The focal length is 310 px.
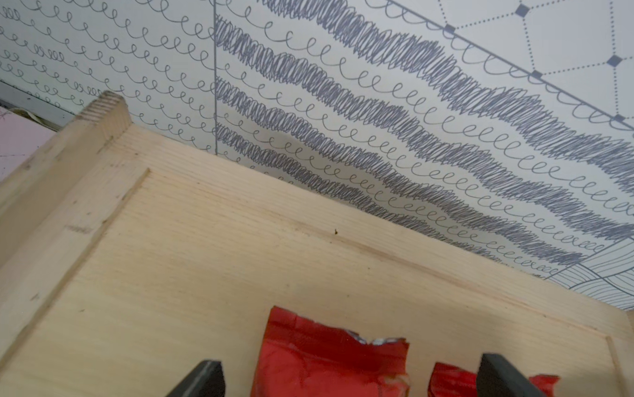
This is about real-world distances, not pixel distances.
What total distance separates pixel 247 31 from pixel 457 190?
23.1cm

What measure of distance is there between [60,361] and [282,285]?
2.90 inches

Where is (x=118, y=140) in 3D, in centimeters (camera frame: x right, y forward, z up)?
(-8.9, 15.2, 2.5)

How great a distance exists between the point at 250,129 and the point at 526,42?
25.5 centimetres

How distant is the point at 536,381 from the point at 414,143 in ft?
0.65

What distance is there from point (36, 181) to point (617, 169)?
355 millimetres

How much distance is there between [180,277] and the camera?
130 mm

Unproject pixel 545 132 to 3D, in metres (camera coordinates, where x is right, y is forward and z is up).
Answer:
(0.179, 0.227, 0.048)

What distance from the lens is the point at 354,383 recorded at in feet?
0.33

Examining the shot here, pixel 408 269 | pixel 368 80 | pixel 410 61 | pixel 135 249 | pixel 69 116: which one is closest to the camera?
pixel 135 249

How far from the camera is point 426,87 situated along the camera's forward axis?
23.8cm

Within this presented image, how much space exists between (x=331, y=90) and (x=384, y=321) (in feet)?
0.63

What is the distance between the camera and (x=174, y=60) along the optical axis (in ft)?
1.02

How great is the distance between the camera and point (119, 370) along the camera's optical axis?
0.11 meters

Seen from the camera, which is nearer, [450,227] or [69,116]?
[450,227]

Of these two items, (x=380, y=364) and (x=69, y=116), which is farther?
(x=69, y=116)

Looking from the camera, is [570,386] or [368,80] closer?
[570,386]

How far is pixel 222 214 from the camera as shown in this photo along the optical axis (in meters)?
0.15

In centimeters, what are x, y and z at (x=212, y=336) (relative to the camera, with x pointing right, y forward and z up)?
(-3.8, 12.2, -4.8)

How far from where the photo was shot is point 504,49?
0.20 m

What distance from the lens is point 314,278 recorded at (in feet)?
0.47

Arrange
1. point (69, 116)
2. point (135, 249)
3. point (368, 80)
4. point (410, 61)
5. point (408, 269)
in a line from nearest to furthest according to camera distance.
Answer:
point (135, 249) < point (408, 269) < point (410, 61) < point (368, 80) < point (69, 116)

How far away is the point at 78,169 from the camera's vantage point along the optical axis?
135 millimetres
